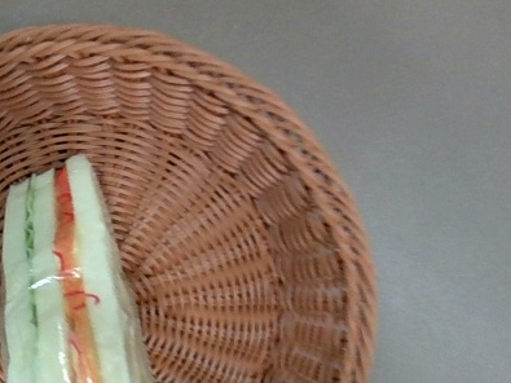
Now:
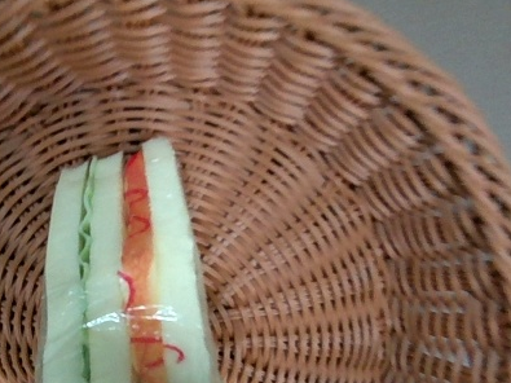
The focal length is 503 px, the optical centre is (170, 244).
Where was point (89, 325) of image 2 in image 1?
[34, 287]
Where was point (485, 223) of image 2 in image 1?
[311, 188]
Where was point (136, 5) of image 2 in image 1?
[46, 64]
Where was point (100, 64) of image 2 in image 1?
[29, 105]
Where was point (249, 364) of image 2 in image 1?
[170, 318]
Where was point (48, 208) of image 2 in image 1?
[3, 216]
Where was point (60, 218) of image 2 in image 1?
[11, 220]
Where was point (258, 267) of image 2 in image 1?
[166, 242]
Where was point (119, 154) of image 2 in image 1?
[51, 170]
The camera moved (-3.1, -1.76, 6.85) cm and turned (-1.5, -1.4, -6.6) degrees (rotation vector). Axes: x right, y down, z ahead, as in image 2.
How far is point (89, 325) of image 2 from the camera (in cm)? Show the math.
In image 1: (34, 287)
Lens distortion: small
Corrected for the turn = (34, 287) rotated by (1.5, 1.4, 6.6) degrees = (44, 258)
Disparity in y = 258 - 325 = -67 px
Pixels from centre = 258 - 244 = 14 px
Depth = (focal length · move down - pixels from centre · move ahead) / disparity = (503 · (-1.76) - 14 · 6.85) / (-67) = (-885.28 - 95.9) / (-67) = -981.18 / (-67) = 14.6 cm
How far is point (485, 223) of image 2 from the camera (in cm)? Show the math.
In image 1: (311, 188)
Lens distortion: small
Corrected for the turn = (311, 188) rotated by (1.5, 1.4, 6.6) degrees = (331, 192)
Disparity in x = 331 - 485 = -154 px
Pixels from centre = 331 - 170 = 161 px
Depth = (focal length · move right - pixels from centre · move ahead) / disparity = (503 · (-3.1) - 161 · 6.85) / (-154) = (-1559.3 - 1102.85) / (-154) = -2662.15 / (-154) = 17.3 cm
